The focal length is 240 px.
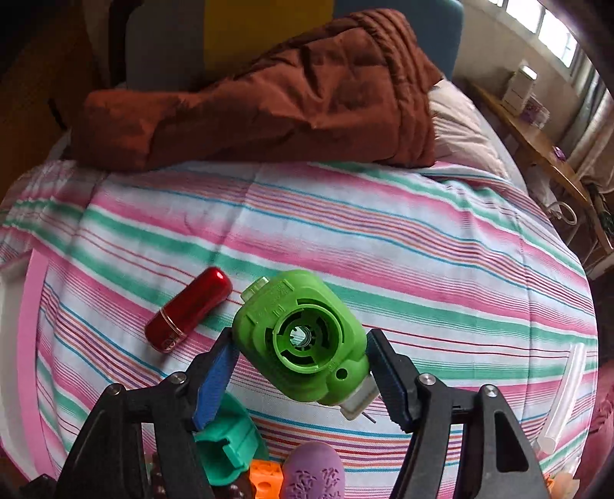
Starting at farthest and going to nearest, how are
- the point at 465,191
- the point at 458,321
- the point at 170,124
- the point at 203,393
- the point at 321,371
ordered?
the point at 465,191 > the point at 170,124 > the point at 458,321 > the point at 321,371 > the point at 203,393

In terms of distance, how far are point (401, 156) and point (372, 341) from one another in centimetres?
22.0

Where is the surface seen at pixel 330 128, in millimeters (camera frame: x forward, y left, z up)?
(193, -27, 131)

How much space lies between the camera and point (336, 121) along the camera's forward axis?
0.193m

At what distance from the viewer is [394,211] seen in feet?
0.668

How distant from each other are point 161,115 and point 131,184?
0.086m

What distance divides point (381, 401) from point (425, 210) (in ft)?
0.586

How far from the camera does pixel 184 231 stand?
0.185 metres

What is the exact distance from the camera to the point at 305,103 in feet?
0.633

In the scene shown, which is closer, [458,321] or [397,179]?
[458,321]

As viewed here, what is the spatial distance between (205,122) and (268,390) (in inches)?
9.27

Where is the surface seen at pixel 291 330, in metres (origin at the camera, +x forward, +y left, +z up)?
(0.100, 0.004, -0.027)

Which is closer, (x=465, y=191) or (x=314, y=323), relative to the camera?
(x=314, y=323)

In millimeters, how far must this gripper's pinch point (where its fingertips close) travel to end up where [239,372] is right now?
57

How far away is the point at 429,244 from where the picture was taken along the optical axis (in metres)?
0.192

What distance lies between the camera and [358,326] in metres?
0.100

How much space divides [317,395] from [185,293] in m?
0.106

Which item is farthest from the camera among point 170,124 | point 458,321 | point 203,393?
point 170,124

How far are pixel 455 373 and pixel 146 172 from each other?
366mm

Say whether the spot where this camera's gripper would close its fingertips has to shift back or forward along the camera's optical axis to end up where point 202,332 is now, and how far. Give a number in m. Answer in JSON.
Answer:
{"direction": "forward", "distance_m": 0.023}

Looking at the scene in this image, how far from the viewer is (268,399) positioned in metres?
0.138

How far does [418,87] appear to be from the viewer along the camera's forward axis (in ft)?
0.683

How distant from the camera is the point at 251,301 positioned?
0.102 metres

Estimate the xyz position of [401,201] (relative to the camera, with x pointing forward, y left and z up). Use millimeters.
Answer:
(210, -98, 65)

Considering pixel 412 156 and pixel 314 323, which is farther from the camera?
pixel 412 156

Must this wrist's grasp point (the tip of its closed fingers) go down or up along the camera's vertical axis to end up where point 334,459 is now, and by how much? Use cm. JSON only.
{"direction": "down", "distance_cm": 7.9}

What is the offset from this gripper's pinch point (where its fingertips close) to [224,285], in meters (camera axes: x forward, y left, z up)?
(0.022, 0.053, 0.025)
